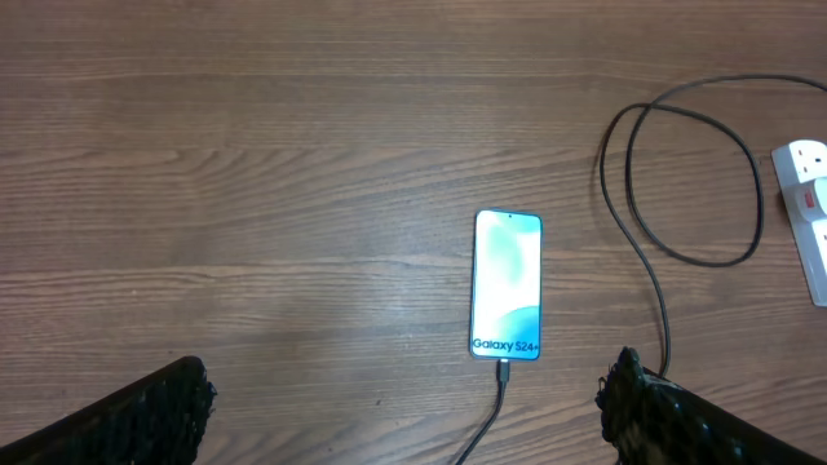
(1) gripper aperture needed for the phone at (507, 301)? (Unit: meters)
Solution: Approximately 0.074 m.
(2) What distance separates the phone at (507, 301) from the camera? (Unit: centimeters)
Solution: Approximately 44.8 cm.
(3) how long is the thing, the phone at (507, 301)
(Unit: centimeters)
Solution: Approximately 15.8 cm.
